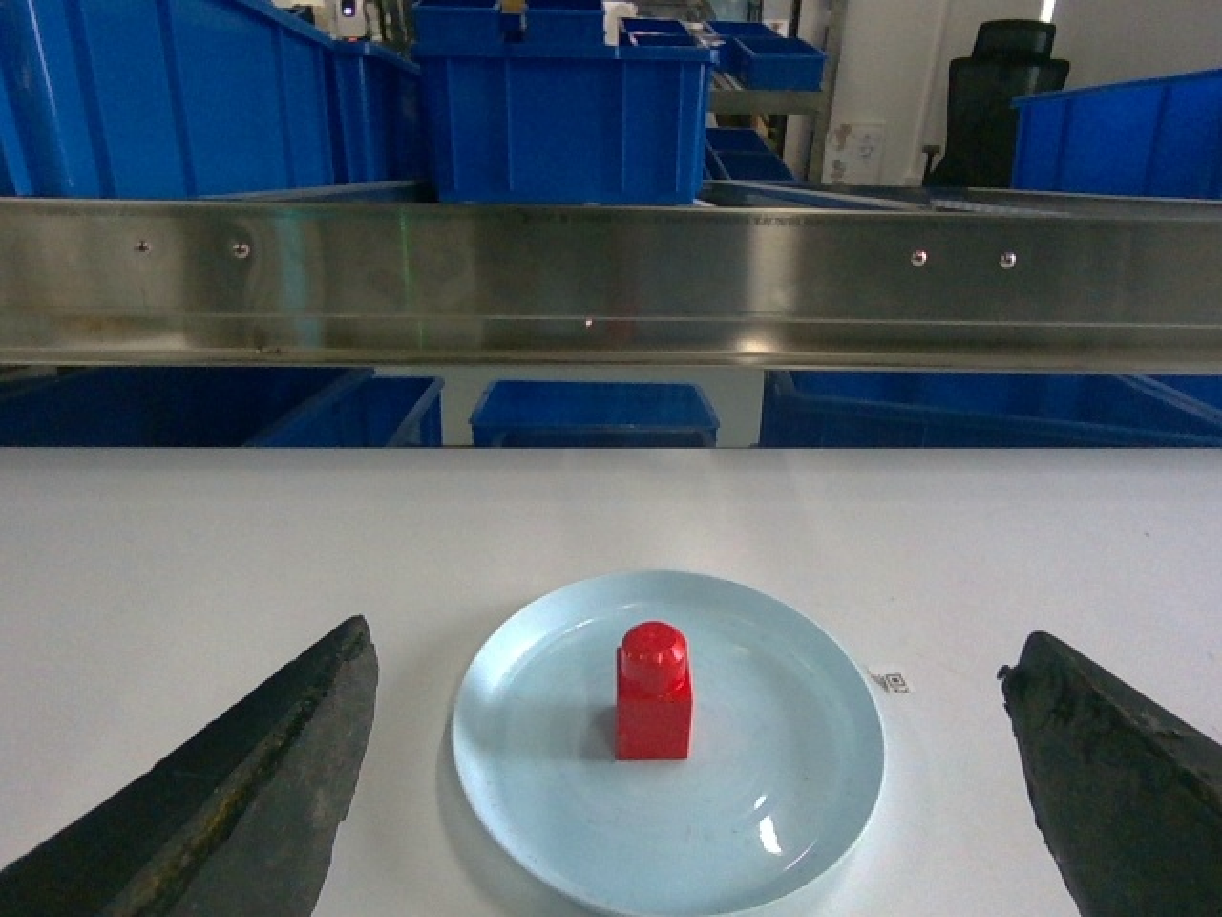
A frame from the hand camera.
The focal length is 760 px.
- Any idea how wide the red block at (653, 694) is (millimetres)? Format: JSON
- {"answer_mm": 30}
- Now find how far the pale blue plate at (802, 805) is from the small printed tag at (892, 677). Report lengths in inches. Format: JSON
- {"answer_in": 3.9}
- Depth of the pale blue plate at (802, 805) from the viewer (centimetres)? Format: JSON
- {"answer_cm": 30.6}
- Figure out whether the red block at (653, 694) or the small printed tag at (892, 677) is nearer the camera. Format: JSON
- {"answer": "red block"}
